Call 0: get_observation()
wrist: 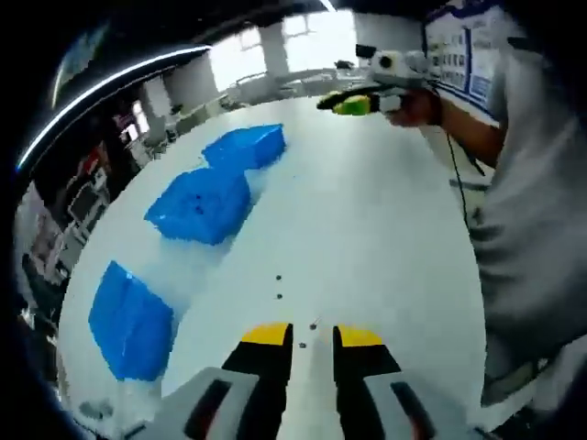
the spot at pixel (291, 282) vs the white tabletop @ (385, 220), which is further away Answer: the white tabletop @ (385, 220)
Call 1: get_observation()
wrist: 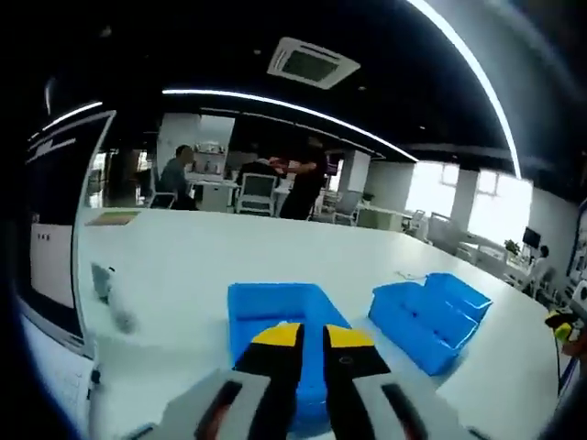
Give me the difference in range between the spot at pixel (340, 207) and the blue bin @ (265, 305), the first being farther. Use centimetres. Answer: around 238.7 cm
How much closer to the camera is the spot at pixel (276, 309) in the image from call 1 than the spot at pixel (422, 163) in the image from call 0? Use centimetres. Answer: 4.8 cm
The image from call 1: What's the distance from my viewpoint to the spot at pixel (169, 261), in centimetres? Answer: around 32.2 cm
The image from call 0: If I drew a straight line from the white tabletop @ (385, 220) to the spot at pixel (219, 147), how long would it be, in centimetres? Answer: around 40.6 cm
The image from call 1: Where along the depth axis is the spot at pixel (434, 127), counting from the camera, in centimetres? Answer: around 259.3 cm
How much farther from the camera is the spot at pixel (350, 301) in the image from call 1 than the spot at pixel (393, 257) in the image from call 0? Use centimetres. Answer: 14.4 cm
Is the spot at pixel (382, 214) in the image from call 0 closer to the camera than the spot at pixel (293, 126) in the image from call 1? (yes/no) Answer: yes
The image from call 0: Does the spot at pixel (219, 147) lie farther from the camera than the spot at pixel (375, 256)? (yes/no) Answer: yes
